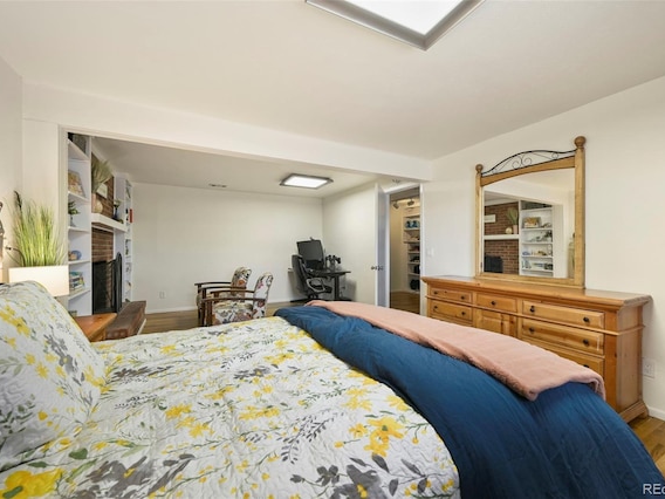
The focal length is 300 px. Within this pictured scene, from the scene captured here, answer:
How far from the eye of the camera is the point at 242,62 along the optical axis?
6.27 ft

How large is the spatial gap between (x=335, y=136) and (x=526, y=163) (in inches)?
75.3

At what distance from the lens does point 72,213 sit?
9.23ft

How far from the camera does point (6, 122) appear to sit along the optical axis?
1.96 m

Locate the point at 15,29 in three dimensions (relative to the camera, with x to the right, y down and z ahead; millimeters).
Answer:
(-1702, -1185, 1681)

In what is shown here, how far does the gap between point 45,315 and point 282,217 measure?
5.62m

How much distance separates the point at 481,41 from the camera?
64.9 inches

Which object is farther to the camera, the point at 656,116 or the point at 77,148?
the point at 77,148

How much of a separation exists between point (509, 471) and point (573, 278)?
2.32m

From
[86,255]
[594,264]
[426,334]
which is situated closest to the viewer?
[426,334]

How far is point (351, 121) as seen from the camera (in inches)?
108

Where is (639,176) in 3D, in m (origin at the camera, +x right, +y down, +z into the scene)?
(2.26, -0.54, 2.09)

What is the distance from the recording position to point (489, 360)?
3.52 ft

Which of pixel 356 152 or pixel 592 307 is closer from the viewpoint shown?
pixel 592 307

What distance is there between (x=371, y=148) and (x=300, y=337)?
2.55m

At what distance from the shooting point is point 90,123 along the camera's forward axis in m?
2.33

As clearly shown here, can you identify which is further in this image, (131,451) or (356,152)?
(356,152)

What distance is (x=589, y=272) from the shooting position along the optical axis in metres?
2.37

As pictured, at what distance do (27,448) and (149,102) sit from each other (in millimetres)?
2494

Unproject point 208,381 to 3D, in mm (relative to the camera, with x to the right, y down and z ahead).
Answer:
(-459, 493, 1138)

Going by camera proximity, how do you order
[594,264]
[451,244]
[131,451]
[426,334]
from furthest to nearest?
[451,244], [594,264], [426,334], [131,451]

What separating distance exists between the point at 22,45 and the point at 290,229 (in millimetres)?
4937

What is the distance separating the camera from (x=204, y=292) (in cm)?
440
